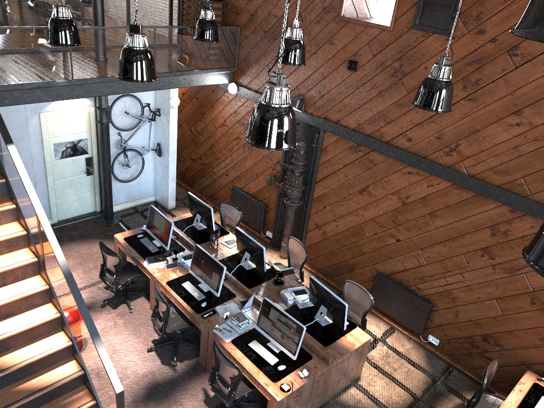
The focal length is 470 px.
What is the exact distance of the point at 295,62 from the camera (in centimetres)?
652

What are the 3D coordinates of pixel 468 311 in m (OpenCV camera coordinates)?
(2.82, 1.54, 6.76)

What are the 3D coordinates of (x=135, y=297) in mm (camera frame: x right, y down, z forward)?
(-2213, 1523, 7651)

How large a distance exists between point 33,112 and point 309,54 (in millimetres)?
4859

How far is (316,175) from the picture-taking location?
26.9ft

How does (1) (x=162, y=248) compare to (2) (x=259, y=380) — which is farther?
(1) (x=162, y=248)

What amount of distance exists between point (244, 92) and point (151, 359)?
5030mm

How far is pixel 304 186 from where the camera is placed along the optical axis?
8.49 meters

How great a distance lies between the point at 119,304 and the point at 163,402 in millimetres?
2052

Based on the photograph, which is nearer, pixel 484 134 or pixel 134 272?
pixel 484 134

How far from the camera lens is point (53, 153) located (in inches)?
344

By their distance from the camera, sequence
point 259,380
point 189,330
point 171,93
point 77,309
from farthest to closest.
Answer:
1. point 171,93
2. point 189,330
3. point 259,380
4. point 77,309

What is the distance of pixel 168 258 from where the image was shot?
7461mm

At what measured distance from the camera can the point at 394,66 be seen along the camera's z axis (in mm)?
6622

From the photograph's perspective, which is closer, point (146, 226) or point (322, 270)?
point (146, 226)

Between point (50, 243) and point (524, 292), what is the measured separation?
5745 mm

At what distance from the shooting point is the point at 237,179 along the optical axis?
9843 mm

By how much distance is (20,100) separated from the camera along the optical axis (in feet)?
21.7

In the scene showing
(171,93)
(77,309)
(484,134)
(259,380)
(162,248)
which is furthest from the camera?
(171,93)

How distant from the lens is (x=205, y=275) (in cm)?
680

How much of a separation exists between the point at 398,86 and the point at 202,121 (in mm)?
4826

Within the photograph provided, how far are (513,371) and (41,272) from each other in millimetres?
6277

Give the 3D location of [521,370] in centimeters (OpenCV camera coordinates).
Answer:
(339, 226, 641)
